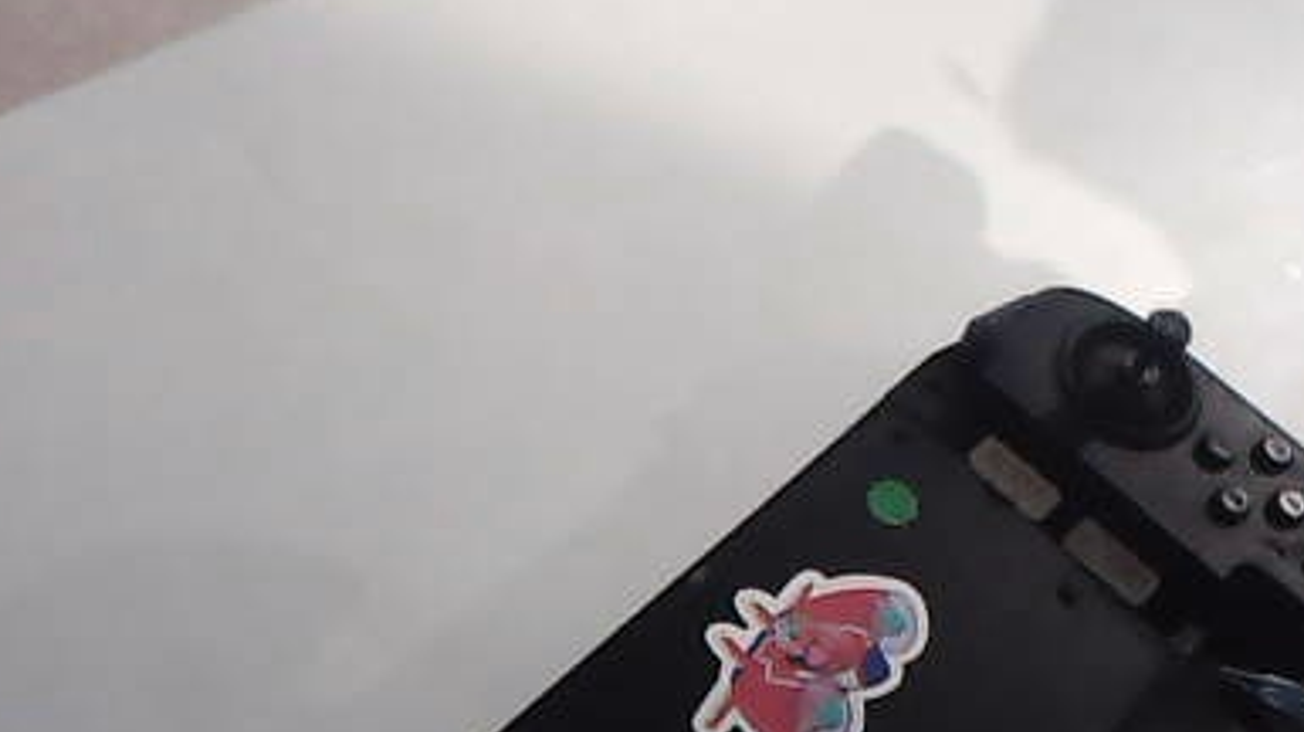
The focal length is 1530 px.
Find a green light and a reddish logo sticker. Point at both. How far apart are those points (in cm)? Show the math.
Green light: pixel (889, 503), depth ≈ 30.6 cm
Reddish logo sticker: pixel (814, 648), depth ≈ 28.6 cm
Difference across the image ≈ 3.0 cm
Depth difference = 30.6 − 28.6 = 2.0 cm
Straight-line distance = √(difference across the image² + depth difference²) = √(3.0² + 2.0²) = 3.6 cm
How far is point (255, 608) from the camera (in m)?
0.289
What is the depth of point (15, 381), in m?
0.296
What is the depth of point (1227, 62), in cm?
44.1
